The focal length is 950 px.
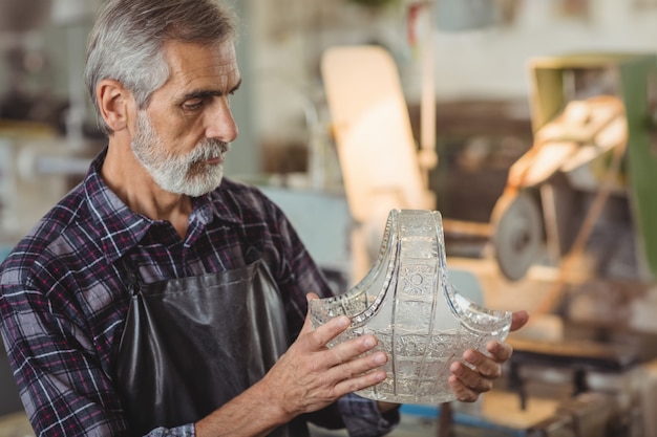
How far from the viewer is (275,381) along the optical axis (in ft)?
5.38

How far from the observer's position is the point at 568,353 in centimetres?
312

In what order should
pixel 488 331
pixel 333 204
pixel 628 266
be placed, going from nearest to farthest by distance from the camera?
pixel 488 331
pixel 333 204
pixel 628 266

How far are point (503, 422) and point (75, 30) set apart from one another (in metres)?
5.68

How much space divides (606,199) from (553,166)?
153 centimetres

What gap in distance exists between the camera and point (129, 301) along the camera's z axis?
178 cm

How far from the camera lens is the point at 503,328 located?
1.66 meters

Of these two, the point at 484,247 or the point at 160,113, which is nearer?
the point at 160,113

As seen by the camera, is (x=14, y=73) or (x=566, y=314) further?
(x=14, y=73)

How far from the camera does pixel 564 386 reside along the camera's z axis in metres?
3.04

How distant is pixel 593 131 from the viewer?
3336 mm

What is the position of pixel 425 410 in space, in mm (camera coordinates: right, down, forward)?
(275, 544, 2680)

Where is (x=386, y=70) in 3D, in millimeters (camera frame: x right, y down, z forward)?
(237, -601, 3844)

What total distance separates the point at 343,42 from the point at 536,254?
504cm

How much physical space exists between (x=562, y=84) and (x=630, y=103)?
37 cm

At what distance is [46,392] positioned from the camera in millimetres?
1609

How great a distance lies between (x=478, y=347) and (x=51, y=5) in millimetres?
4740

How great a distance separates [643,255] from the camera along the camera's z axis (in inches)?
134

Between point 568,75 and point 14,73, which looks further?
point 14,73

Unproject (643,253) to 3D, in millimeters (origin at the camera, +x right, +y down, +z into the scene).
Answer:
(1135, 125, 3402)

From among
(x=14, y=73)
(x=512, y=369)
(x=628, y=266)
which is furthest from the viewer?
(x=14, y=73)

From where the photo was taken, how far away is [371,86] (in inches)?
149

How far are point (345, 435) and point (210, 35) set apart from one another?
4.15 feet
